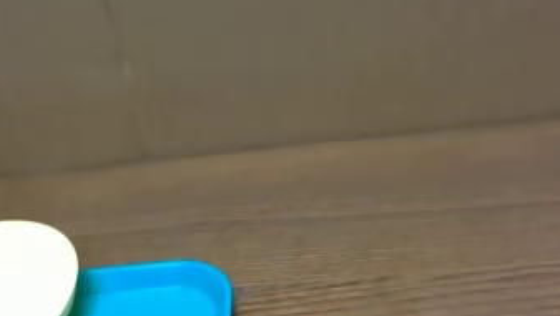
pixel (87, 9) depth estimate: 55.8 cm
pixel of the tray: (162, 311)
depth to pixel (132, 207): 53.7 cm
